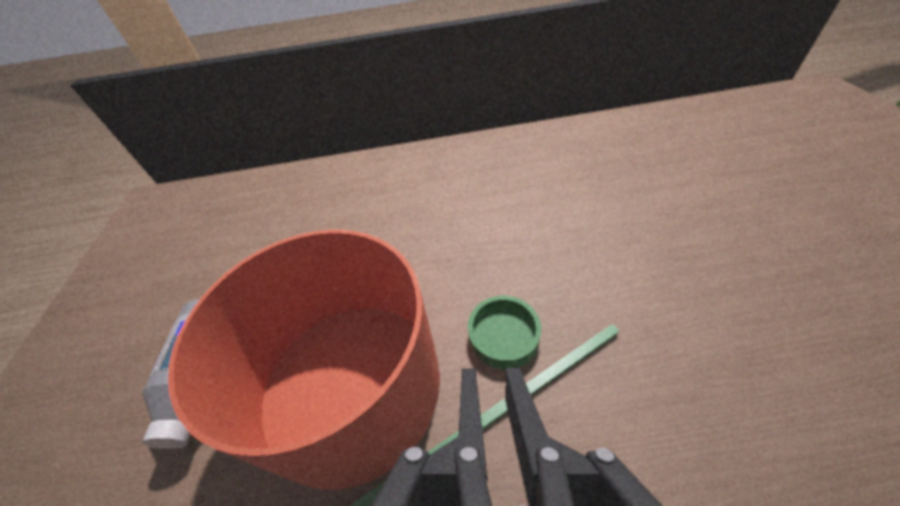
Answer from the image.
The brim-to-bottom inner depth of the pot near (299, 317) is 4.5 inches.
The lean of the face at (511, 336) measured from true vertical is 90 deg.
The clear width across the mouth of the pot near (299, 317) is 6.3 inches.
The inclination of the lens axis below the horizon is 49 deg.
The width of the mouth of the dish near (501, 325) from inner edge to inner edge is 2.3 inches.
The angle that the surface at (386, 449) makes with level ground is 89 deg.
